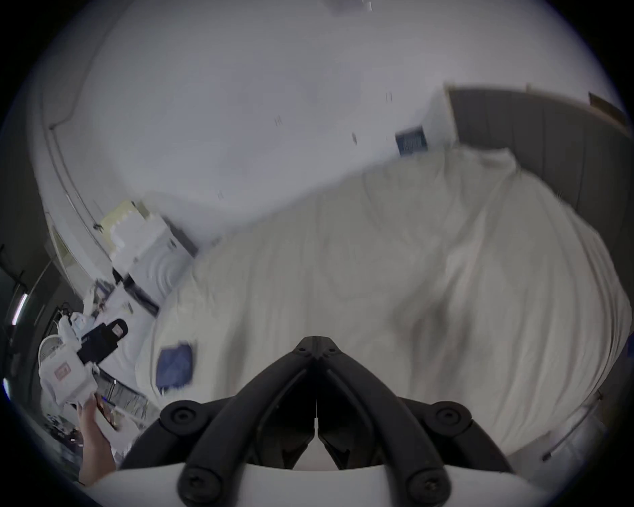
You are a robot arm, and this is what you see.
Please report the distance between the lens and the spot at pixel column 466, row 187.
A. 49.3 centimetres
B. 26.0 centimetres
A

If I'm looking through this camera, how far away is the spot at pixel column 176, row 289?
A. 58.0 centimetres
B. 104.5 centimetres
B

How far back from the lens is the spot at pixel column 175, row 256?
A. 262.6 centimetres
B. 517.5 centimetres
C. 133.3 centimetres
C

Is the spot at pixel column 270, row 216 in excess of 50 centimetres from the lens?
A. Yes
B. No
A

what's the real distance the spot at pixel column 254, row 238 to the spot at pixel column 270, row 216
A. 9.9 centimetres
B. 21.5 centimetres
B

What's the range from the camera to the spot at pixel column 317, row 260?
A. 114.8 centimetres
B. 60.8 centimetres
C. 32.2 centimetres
B

